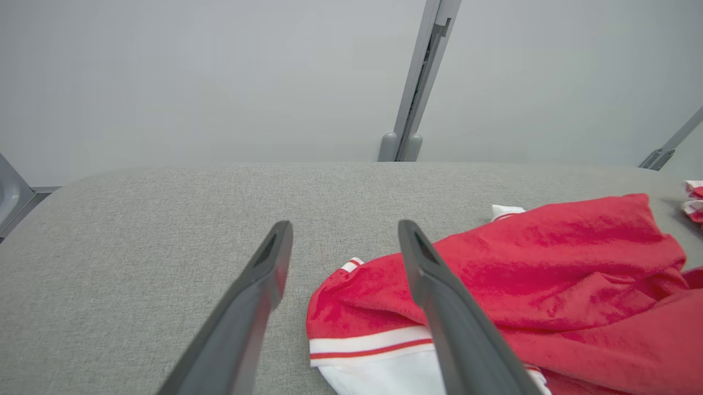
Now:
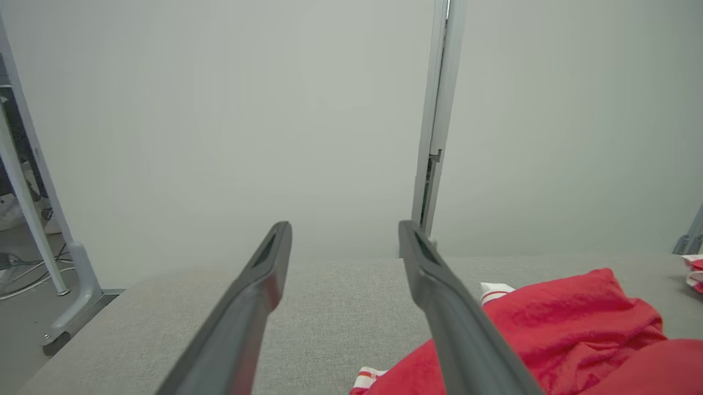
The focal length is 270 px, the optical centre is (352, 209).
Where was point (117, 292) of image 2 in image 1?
[50, 190]
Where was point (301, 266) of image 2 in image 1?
[270, 172]
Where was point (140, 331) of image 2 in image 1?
[60, 265]
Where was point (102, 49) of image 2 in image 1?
out of view
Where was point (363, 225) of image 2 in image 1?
[341, 116]
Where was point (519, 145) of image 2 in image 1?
[542, 25]
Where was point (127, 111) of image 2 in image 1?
out of view
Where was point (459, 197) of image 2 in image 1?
[457, 88]
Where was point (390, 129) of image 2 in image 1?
out of view
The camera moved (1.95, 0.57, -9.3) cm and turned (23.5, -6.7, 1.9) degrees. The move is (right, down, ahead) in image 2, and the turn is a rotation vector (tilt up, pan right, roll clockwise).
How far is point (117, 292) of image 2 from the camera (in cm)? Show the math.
In image 1: (50, 190)
Lens distortion: too large to triangulate
Estimated depth ≈ 79.6 cm
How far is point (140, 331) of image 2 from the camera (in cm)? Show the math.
In image 1: (60, 265)
Lens distortion: too large to triangulate
Estimated depth ≈ 30.4 cm
